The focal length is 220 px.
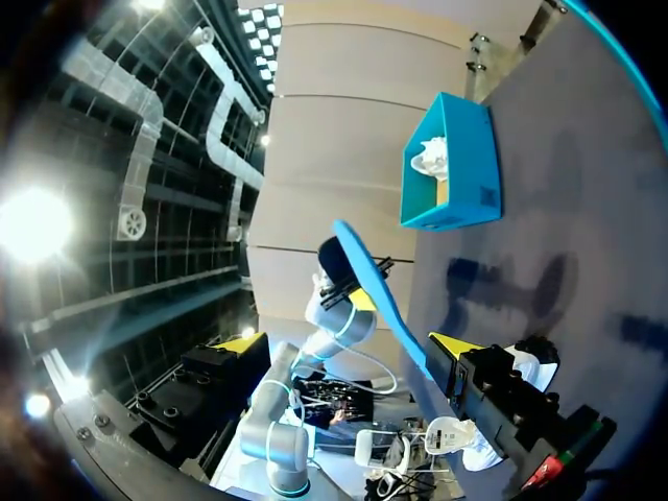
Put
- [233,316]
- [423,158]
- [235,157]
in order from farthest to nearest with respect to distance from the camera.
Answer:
[233,316], [235,157], [423,158]

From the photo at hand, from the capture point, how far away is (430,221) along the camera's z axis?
22.52 inches

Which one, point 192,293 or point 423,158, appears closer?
point 423,158

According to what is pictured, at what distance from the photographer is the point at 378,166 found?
1815 mm

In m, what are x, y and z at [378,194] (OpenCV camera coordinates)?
(0.261, -0.550, 1.885)

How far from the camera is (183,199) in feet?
12.15

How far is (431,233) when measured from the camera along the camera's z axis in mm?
791

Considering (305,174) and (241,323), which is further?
(241,323)

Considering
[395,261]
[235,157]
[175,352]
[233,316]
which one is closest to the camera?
[395,261]

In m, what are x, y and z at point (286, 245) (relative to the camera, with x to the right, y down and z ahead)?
(-0.499, -0.088, 1.711)

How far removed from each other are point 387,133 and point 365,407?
2338 millimetres

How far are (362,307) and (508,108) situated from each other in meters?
0.52

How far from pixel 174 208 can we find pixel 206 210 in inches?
42.11

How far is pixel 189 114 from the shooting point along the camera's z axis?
2.94 m

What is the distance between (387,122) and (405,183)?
1.30 meters

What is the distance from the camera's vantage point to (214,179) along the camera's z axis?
4.63m

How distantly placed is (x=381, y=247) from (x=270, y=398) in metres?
1.45

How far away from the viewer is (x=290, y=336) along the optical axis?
2047 mm

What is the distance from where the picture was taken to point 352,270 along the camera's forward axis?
36.1 cm

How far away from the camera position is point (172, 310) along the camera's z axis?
341.2 cm

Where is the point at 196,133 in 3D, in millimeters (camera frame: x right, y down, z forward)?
(-3375, -2744, 3426)

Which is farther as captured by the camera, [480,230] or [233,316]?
[233,316]

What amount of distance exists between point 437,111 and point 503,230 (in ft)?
1.14
